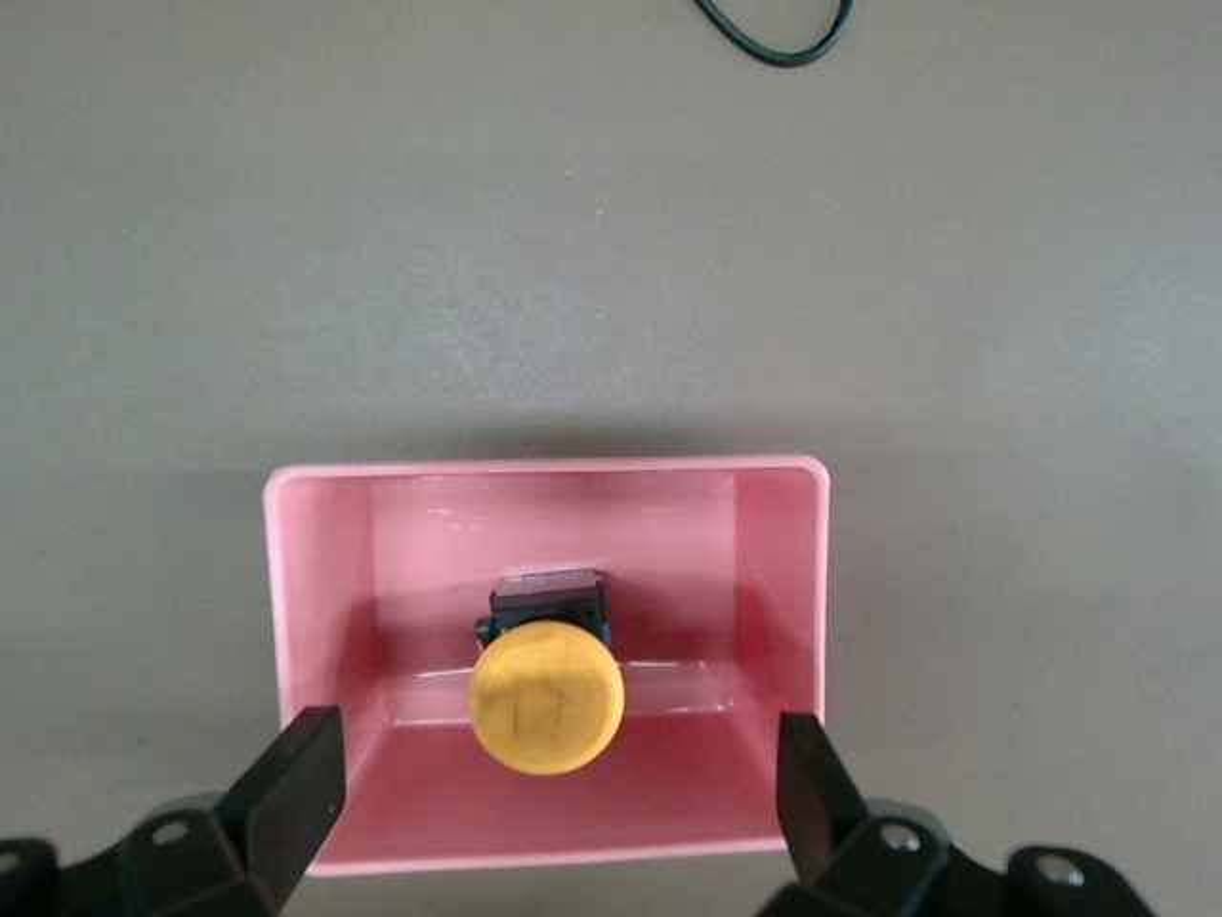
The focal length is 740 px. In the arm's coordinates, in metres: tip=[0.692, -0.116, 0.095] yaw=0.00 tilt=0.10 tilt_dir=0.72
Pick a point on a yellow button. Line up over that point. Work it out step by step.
Yellow button: pixel (548, 694)
Going straight down, the gripper lands at: (565, 698)
Gap right in the image ~ -0.004 m
Gap up in the image ~ 0.001 m
Image right, in the arm's axes = (cos(yaw), sin(yaw)) = (cos(0.00), sin(0.00)) = (1.000, 0.000)
Image up, in the arm's axes = (-sin(yaw), cos(yaw)) = (0.000, 1.000)
Move = gap right * image right + gap up * image up = -0.004 * (1.000, 0.000) + 0.001 * (0.000, 1.000) = (-0.004, 0.001) m
Target = tip + move = (0.692, -0.116) + (-0.004, 0.001) = (0.688, -0.115) m
Length of the move = sqrt((-0.004)**2 + 0.001**2) = 0.004 m
Lined up to begin with (within 0.02 m)? 0.004 < 0.02, so yes
